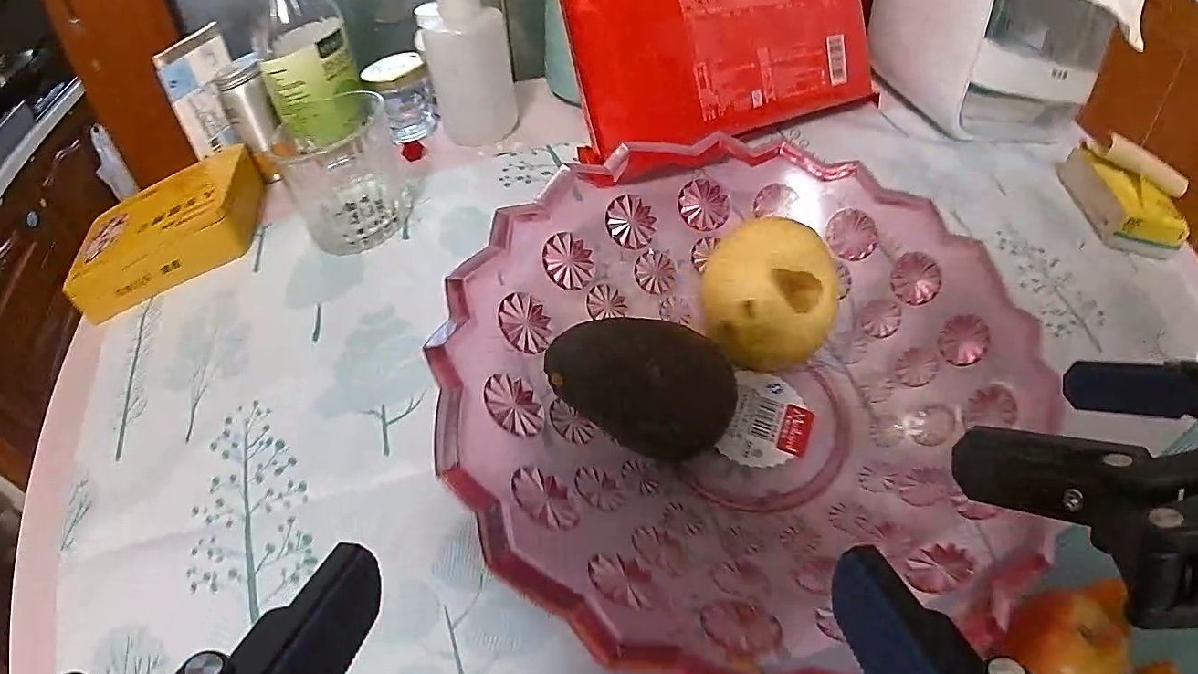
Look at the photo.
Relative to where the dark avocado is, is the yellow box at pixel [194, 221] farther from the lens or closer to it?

Farther

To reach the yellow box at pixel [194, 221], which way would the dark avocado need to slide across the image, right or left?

Left

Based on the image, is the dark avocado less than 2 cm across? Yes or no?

No

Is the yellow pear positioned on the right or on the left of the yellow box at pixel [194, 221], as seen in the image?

Right

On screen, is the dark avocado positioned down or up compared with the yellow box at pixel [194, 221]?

Down

